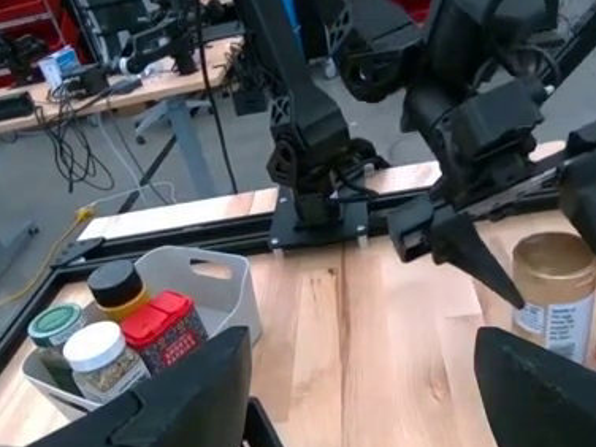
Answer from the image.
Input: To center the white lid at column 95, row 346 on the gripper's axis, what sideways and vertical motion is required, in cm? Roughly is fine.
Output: Move the gripper 18 centimetres to the left and 14 centimetres down.
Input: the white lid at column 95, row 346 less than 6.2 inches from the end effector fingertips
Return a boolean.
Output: False
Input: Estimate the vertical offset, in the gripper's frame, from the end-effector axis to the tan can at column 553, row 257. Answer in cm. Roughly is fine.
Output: In gripper coordinates, the vertical correction needed to align with the tan can at column 553, row 257 is 7 centimetres down.
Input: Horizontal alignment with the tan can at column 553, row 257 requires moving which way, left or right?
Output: Going by the photo, right.
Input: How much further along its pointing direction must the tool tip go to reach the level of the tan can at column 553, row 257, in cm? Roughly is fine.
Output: I'd say 26 centimetres.
